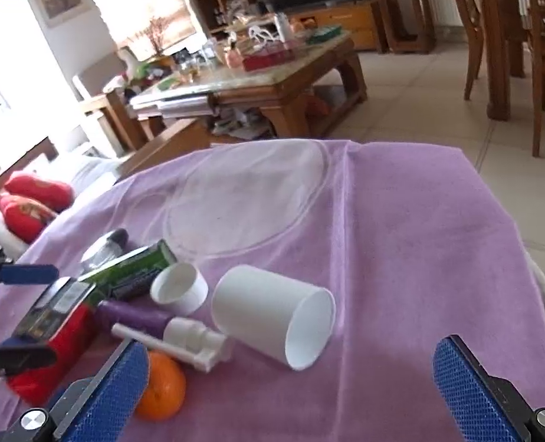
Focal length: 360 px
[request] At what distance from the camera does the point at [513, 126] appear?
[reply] 1.555 metres
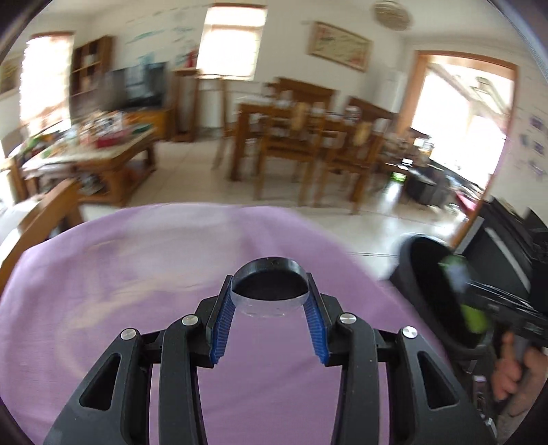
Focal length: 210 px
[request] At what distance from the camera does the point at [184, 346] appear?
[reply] 0.060 metres
